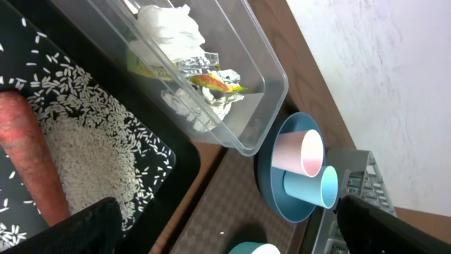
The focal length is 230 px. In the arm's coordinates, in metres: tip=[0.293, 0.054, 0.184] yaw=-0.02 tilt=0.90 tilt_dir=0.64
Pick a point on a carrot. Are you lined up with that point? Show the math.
Carrot: pixel (22, 141)
Going straight down, the gripper lands at: (93, 166)
Offset right in the image ≈ -0.056 m
Offset up in the image ≈ 0.026 m
Image right, in the arm's axes = (cos(yaw), sin(yaw)) = (cos(-0.02), sin(-0.02)) = (1.000, -0.020)
Image up, in the arm's axes = (-sin(yaw), cos(yaw)) = (0.020, 1.000)
Move = offset right · image right + offset up · image up = -0.056 · (1.000, -0.020) + 0.026 · (0.020, 1.000) = (-0.055, 0.027) m
Target = tip + move = (0.293, 0.054) + (-0.055, 0.027) = (0.238, 0.081) m
Distance to move = √((-0.055)² + 0.027²) = 0.061 m
Lined up (within 0.02 m)? 0.061 ≥ 0.02, so no
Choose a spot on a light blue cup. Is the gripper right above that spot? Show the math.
Light blue cup: pixel (315, 190)
Going straight down, the gripper lands at: (93, 166)
Offset right in the image ≈ 0.324 m
Offset up in the image ≈ -0.060 m
Image right, in the arm's axes = (cos(yaw), sin(yaw)) = (cos(-0.02), sin(-0.02)) = (1.000, -0.020)
Image up, in the arm's axes = (-sin(yaw), cos(yaw)) = (0.020, 1.000)
Move = offset right · image right + offset up · image up = 0.324 · (1.000, -0.020) + (-0.060) · (0.020, 1.000) = (0.323, -0.066) m
Target = tip + move = (0.293, 0.054) + (0.323, -0.066) = (0.616, -0.012) m
Distance to move = √(0.323² + (-0.066)²) = 0.330 m
Lined up (within 0.02 m)? 0.330 ≥ 0.02, so no
